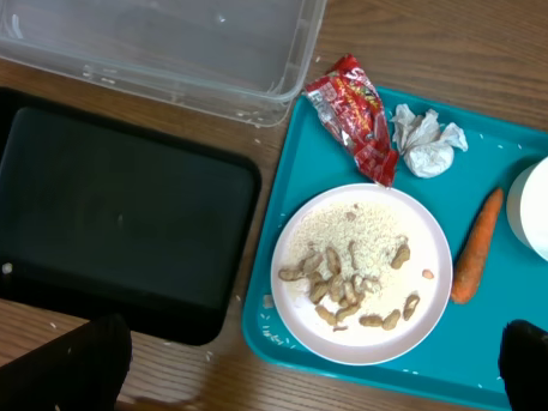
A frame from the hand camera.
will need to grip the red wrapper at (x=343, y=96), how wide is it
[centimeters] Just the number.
5.5
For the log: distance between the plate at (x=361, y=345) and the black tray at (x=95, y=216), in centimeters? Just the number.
30.5
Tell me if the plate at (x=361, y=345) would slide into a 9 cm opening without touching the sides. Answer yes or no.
No.
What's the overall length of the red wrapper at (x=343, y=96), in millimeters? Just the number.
121
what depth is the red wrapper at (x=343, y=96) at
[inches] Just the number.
15.2
